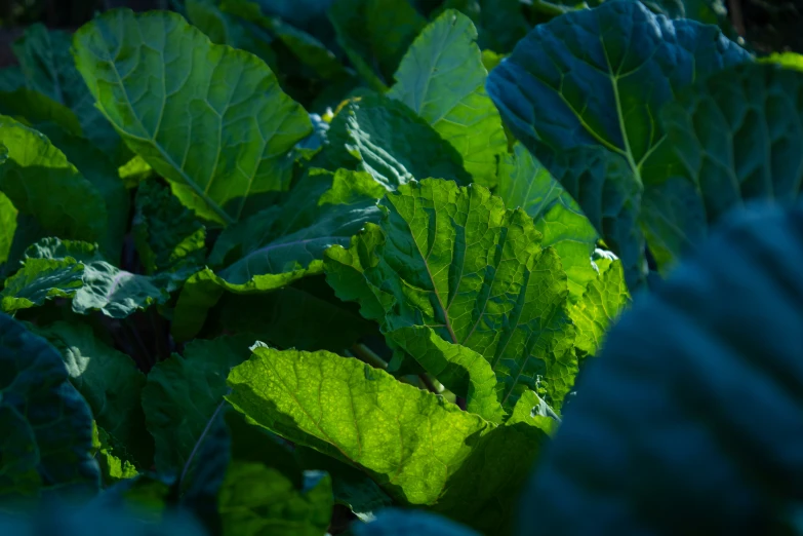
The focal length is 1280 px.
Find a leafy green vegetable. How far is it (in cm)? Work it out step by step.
Pixel: (387, 429)
Edge pixels: (233, 371), (513, 482)
Size in the image = √((513 - 233)² + (482 - 371)²) = 301 px
Actual size ≈ 21.0 cm
Depth = focal length × actual size / size in the image = 1280 × 21.0 / 301 = 89.3 cm
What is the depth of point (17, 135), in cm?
112.5
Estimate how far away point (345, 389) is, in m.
0.879
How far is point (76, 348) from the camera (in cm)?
104.6
